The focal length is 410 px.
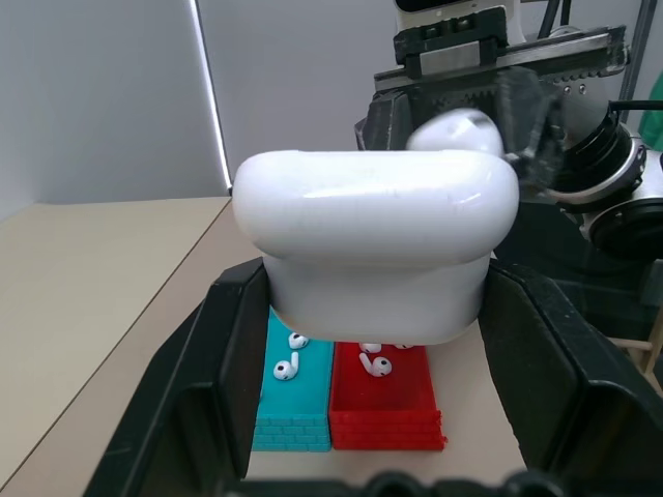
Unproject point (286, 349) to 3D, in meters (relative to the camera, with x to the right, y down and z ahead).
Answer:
(-0.039, 0.085, 0.348)

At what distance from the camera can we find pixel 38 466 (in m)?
0.278

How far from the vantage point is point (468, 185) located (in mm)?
71

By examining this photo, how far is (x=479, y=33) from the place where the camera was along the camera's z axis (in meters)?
0.139

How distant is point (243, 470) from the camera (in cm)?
7.1

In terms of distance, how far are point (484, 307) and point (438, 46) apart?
0.323ft

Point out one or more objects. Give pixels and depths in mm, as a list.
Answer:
- teal tray (294,398): 299 mm
- white case (374,243): 75 mm

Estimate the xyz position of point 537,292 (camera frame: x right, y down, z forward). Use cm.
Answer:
(3.9, 0.8, 7.6)

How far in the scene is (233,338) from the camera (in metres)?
0.068

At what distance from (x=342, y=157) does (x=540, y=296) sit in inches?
1.79

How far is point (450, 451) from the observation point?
9.70 inches

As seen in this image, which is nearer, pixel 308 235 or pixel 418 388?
pixel 308 235

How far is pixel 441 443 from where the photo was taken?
0.246 metres

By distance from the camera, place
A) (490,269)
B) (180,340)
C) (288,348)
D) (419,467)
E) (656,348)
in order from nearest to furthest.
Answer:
(180,340) < (490,269) < (419,467) < (288,348) < (656,348)

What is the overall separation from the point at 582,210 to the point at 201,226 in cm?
52.1

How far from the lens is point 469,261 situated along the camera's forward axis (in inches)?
3.04

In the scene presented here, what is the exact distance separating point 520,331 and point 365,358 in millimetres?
258

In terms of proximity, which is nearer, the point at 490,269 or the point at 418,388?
the point at 490,269
